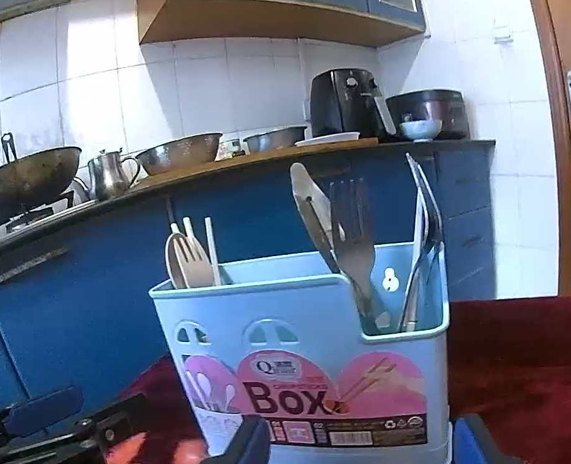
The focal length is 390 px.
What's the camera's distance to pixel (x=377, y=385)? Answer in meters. Roughly 0.20 m.
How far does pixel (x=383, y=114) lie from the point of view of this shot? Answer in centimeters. Roughly 119 cm.
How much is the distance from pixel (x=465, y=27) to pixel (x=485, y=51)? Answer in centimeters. Roughly 14 cm.
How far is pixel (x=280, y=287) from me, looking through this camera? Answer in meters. Roughly 0.20 m.
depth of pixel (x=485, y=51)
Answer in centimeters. Roughly 130 cm.
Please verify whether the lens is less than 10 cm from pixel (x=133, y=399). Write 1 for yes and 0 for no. 0
